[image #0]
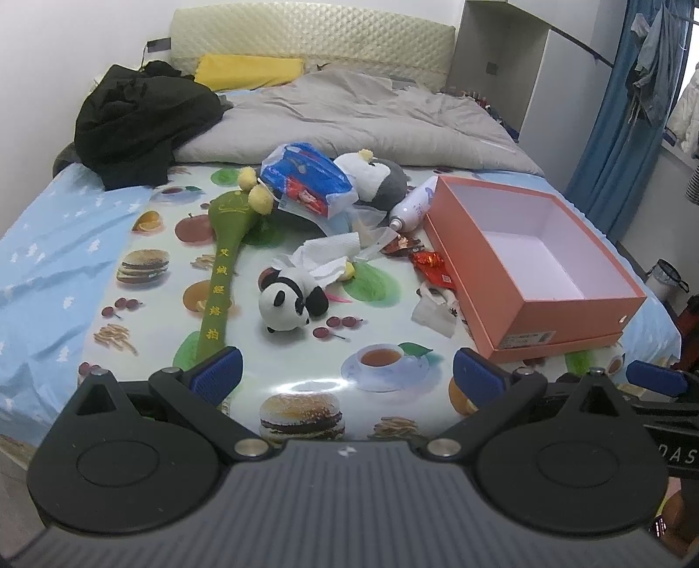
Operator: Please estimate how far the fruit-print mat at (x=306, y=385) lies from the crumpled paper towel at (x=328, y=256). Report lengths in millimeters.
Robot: 209
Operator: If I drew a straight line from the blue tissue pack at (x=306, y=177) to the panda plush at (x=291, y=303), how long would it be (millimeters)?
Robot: 221
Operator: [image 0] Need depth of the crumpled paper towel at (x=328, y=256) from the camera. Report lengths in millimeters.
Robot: 504
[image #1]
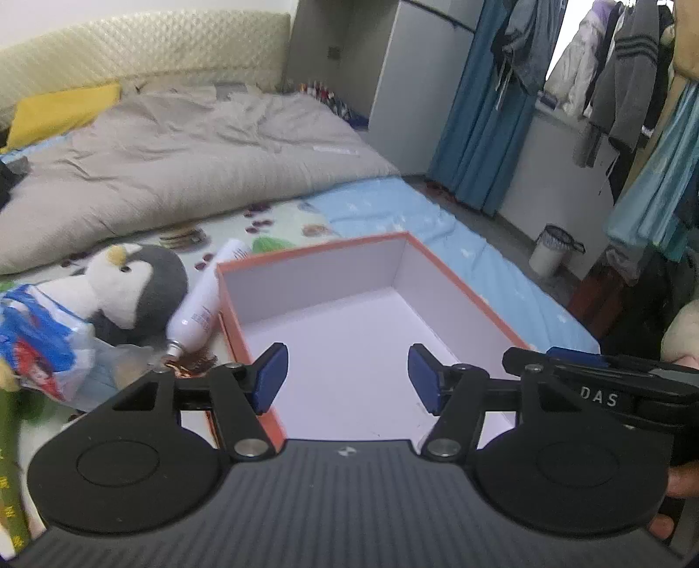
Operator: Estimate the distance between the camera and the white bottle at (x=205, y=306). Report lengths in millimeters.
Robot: 415
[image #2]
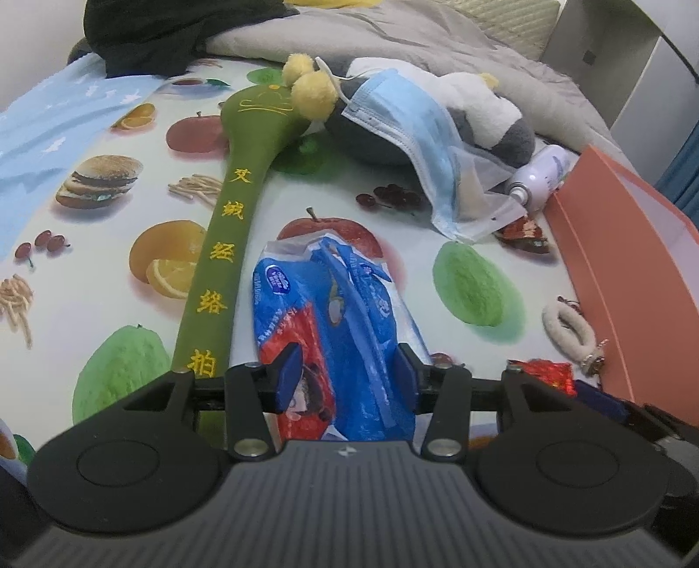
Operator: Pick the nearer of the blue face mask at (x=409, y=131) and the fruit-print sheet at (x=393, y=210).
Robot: blue face mask
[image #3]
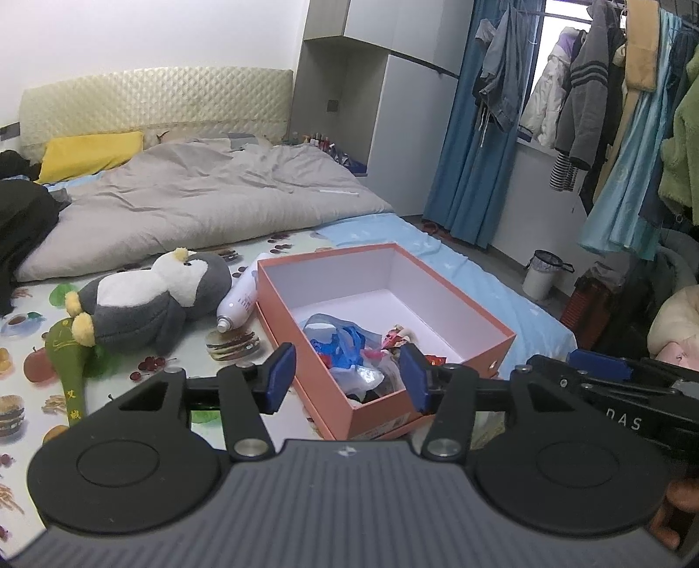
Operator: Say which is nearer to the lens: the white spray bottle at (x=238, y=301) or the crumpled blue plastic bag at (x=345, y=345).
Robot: crumpled blue plastic bag
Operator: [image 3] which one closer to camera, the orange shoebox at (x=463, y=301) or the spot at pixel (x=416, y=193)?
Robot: orange shoebox at (x=463, y=301)
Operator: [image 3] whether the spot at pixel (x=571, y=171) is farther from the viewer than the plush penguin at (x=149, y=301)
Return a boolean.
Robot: true
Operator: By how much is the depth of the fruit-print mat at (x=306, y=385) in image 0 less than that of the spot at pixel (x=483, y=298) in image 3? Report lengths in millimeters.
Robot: 430
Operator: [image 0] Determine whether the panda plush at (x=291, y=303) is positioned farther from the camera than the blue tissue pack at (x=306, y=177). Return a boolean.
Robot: false
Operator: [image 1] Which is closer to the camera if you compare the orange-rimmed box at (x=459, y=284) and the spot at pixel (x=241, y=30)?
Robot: orange-rimmed box at (x=459, y=284)
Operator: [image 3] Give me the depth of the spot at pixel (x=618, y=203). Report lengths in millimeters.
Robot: 916
